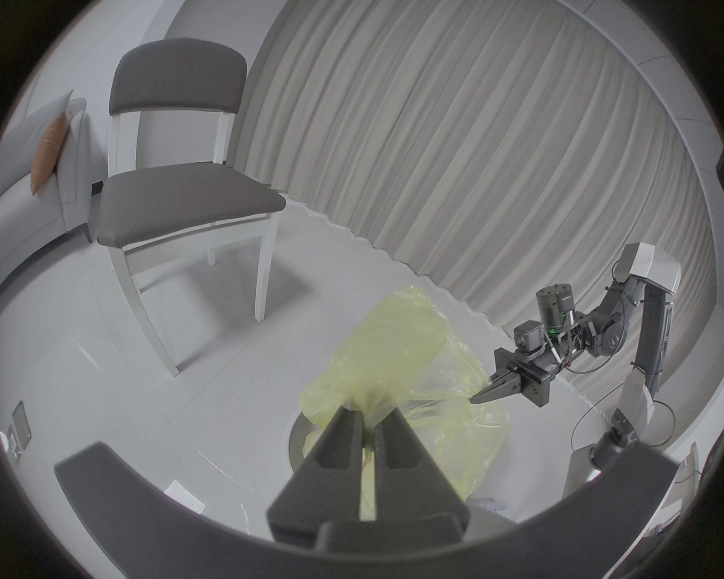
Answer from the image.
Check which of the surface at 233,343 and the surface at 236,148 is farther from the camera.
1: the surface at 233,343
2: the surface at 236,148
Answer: 2
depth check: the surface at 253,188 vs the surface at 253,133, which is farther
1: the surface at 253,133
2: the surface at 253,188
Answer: 1
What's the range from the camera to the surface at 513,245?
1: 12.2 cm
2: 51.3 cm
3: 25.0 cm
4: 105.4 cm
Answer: 4
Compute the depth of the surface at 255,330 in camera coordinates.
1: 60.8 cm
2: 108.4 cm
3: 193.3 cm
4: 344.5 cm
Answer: 1
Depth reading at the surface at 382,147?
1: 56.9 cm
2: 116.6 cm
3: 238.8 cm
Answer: 2
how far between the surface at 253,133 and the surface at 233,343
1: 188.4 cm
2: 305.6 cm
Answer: 1
